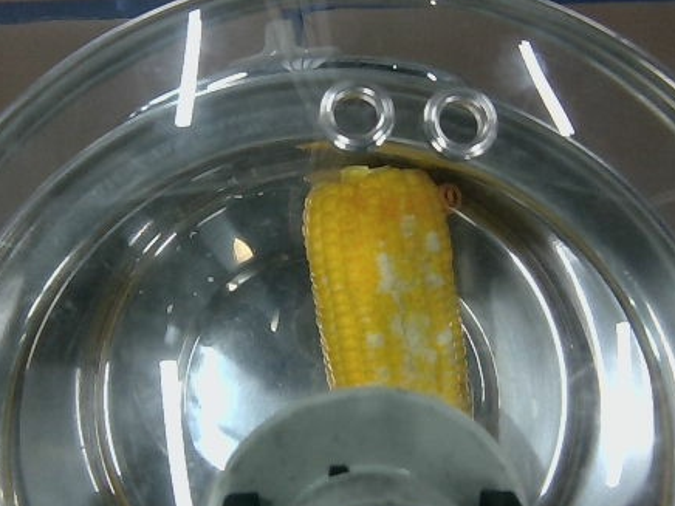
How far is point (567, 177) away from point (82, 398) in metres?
0.193

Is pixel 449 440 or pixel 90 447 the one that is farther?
pixel 90 447

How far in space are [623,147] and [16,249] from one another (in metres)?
0.174

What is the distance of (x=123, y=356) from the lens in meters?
0.285

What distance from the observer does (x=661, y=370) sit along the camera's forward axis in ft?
0.712

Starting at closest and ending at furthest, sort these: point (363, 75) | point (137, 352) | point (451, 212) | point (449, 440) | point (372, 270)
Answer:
point (449, 440), point (363, 75), point (372, 270), point (451, 212), point (137, 352)

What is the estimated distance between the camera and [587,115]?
0.203 meters

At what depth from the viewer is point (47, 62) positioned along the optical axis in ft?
1.073

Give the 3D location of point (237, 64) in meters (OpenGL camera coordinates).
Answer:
(-0.029, 0.055, -0.210)

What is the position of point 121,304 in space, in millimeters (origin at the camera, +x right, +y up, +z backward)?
(-84, -20, -277)

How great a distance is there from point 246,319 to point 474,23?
0.492ft

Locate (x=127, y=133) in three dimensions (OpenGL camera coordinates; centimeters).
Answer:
(-6.0, 3.4, -20.6)

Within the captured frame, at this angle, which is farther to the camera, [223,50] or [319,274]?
[319,274]

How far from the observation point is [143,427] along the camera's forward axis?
290mm

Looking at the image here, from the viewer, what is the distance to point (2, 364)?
214mm

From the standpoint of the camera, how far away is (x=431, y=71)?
206 millimetres

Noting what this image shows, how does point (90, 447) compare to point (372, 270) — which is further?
point (90, 447)

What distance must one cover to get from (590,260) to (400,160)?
2.60 inches

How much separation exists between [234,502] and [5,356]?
10.5 centimetres

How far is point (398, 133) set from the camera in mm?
207

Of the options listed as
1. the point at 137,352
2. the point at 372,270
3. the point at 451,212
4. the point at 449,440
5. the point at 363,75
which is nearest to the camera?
the point at 449,440

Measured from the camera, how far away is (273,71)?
20.4 centimetres
